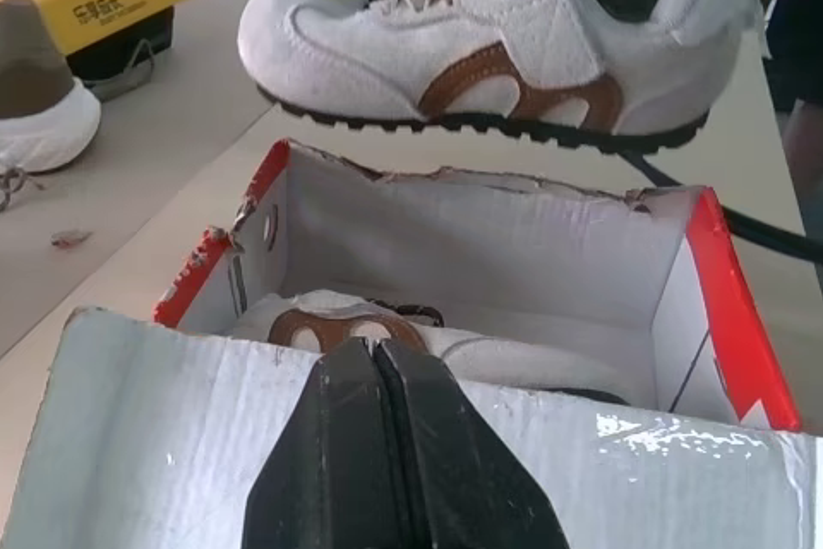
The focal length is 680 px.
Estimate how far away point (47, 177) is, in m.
0.423
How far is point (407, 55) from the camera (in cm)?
22.2
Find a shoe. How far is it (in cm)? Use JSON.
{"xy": [504, 36], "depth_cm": 20.9}
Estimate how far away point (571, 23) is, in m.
0.201
